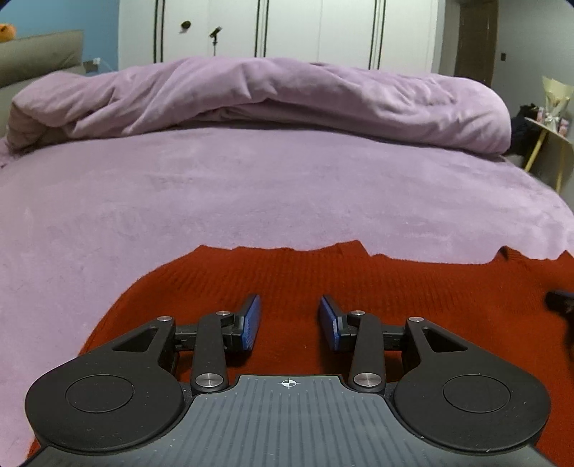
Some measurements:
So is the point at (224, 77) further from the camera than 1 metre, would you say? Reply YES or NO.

NO.

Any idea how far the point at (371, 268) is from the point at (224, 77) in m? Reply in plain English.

I'd say 0.551 metres.

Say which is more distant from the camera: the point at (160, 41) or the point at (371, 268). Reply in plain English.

The farther one is the point at (160, 41).

